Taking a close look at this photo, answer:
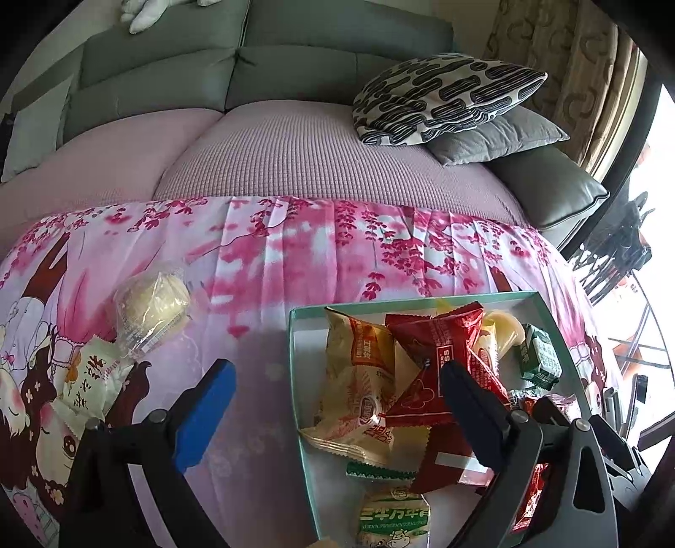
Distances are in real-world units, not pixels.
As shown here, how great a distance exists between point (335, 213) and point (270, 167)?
13.6 cm

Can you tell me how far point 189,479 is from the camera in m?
0.115

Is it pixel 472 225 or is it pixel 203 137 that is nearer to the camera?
pixel 472 225

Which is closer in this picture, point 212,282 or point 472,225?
point 212,282

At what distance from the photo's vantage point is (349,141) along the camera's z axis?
0.408 meters

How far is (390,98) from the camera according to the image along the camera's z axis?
39.6cm

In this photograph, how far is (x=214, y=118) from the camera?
0.586 metres

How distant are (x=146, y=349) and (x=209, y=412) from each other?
10.7 centimetres

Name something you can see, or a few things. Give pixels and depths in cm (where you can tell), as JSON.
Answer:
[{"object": "cream-yellow pack", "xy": [359, 392], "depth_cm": 13.3}, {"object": "sofa", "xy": [295, 143], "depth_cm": 38.1}, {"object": "cream pack", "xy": [88, 379]}, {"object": "patterned pillow", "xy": [446, 97], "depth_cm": 34.1}, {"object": "clear-wrapped cake", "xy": [152, 307]}, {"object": "teal-rimmed white tray", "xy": [295, 358]}]

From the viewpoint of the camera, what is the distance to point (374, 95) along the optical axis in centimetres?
42.8

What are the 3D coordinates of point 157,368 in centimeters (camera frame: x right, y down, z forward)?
(-13.4, 5.9, 15.5)

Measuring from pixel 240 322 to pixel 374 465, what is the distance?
14.3 centimetres

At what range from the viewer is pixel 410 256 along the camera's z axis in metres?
0.270

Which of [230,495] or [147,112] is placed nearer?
[230,495]

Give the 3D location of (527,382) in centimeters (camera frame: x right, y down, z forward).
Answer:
(17.5, 8.5, 17.9)

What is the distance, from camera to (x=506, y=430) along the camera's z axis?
59 mm

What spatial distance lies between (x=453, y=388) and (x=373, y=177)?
0.344 meters

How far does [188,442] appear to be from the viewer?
0.199ft
